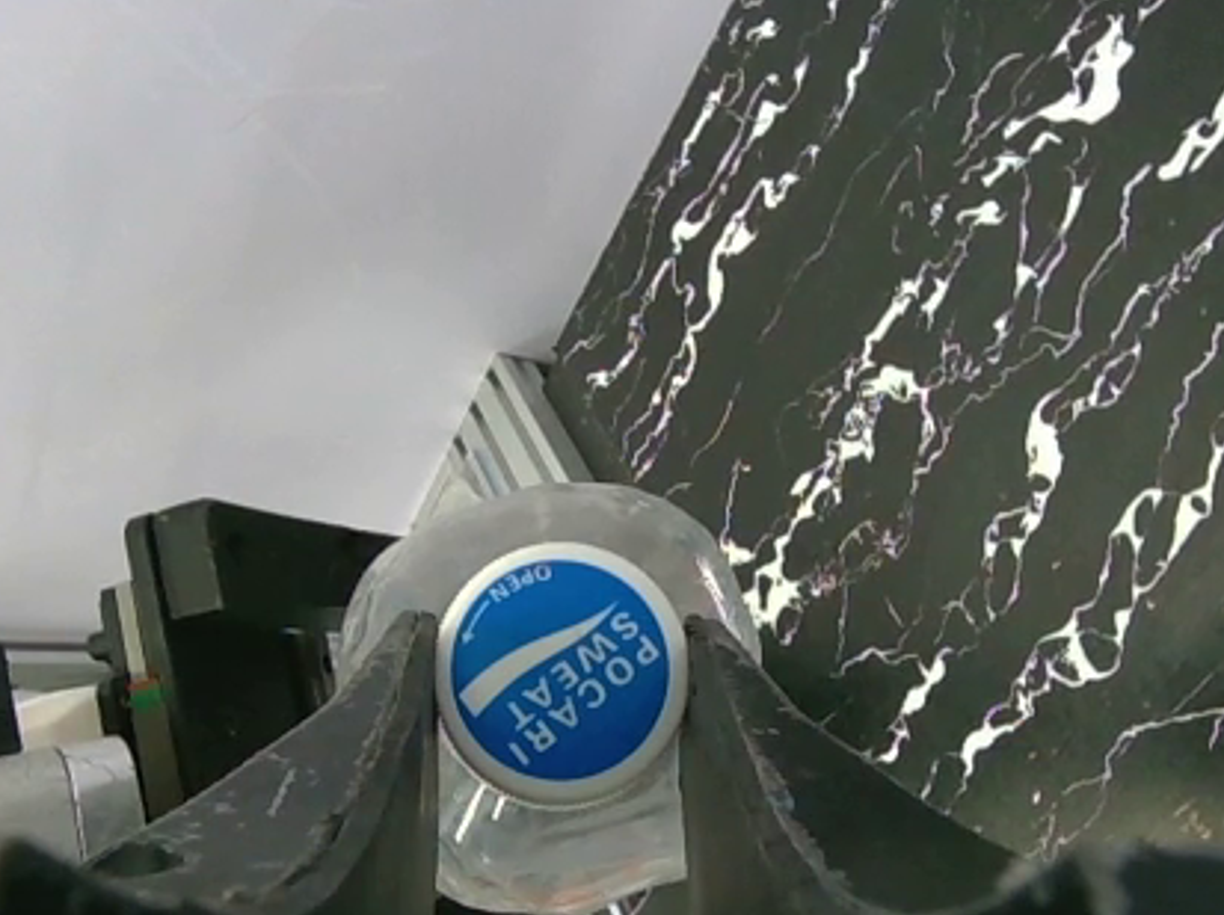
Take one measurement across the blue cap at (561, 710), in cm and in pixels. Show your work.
Physical span ≈ 2.9 cm
Endpoints: (561, 543), (561, 803)
Apparent span = 803 − 543 = 260 px
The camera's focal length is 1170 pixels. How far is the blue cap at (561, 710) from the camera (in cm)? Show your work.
Distance = focal length × physical span / apparent span = 1170 × 2.9 / 260 = 13.1 cm
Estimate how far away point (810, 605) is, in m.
0.531
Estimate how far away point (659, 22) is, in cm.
64.7
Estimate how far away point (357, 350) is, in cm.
74.6
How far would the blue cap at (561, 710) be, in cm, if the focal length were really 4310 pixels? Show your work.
Distance = focal length × physical span / apparent span = 4310 × 2.9 / 260 = 48.1 cm
